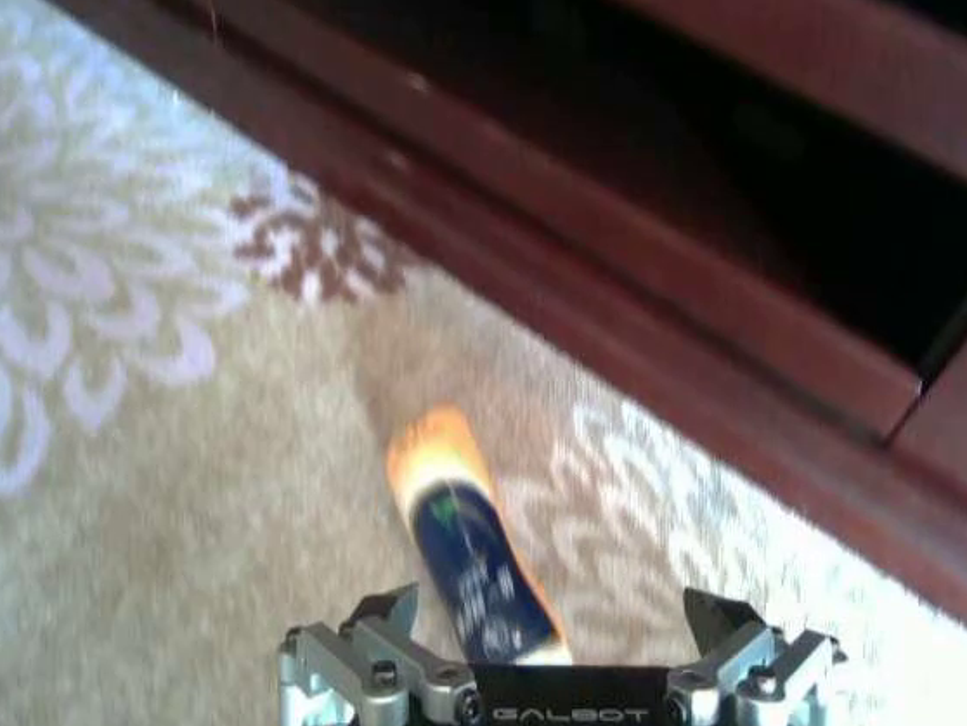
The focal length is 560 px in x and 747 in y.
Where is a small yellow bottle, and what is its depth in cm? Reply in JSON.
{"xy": [460, 541], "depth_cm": 34.7}
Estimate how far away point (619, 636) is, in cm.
39.3
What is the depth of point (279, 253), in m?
0.534
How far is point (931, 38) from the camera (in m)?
0.324
